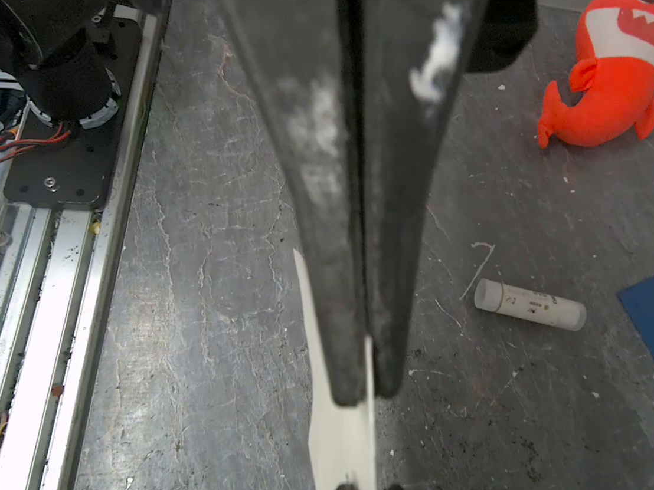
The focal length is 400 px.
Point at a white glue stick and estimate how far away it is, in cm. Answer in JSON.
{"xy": [509, 300], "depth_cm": 34.7}
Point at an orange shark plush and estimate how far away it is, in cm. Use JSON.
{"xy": [634, 42], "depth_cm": 41.9}
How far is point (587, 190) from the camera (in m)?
0.440
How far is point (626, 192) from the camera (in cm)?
45.0
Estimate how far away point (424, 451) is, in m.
0.312
